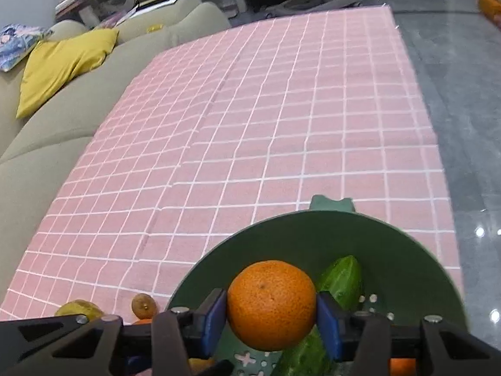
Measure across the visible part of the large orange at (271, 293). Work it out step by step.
Real size ≈ 4.0 cm
Endpoints: (271, 260), (271, 351)
Size in the image = 351 − 260 = 91 px
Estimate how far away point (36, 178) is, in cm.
61.1
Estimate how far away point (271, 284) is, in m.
0.132
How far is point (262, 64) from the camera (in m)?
0.578
